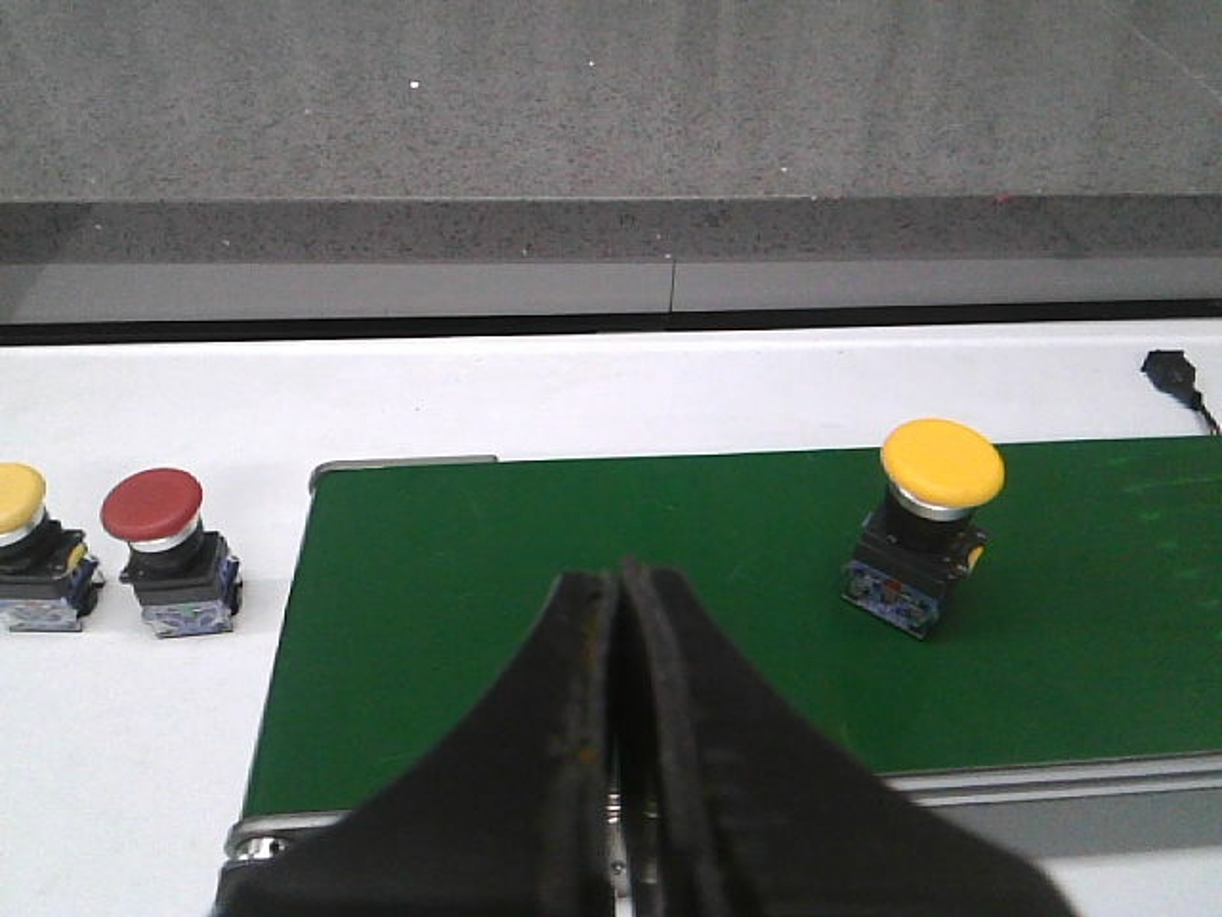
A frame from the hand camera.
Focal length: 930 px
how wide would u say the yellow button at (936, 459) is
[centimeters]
3.9 cm
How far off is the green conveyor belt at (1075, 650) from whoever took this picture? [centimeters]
34.0 cm
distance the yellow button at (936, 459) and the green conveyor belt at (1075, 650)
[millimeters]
94 mm
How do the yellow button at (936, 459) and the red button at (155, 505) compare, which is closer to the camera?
The yellow button
